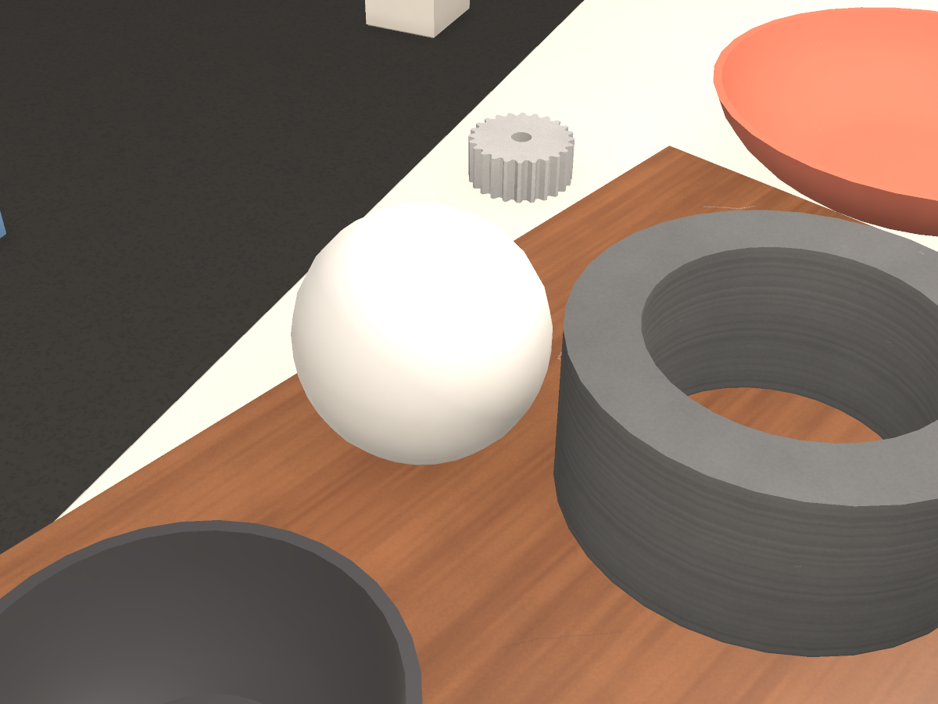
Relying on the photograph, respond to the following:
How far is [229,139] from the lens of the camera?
2326mm

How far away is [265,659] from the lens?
0.836 feet

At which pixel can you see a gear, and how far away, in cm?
[520,157], 41.5 cm

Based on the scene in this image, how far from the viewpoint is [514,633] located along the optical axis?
272mm

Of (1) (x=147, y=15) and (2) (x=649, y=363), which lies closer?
(2) (x=649, y=363)

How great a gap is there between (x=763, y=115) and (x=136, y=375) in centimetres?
144.3

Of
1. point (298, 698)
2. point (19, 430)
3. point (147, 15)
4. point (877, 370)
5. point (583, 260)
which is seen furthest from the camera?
point (147, 15)

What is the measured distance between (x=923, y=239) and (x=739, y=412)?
120mm

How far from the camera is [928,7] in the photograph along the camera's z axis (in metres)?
0.565

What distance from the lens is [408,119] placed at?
2397 mm

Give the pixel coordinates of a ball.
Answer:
(421, 333)

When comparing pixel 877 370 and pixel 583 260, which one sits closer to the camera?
pixel 877 370

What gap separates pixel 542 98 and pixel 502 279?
0.734 ft

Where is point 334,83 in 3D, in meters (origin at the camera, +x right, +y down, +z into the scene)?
(-0.285, -0.570, 2.525)

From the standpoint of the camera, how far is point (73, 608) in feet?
0.806

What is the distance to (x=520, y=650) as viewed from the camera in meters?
0.268

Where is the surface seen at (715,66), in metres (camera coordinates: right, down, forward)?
(0.089, -0.103, 0.430)

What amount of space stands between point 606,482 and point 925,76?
0.286 meters

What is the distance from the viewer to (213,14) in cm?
281.2
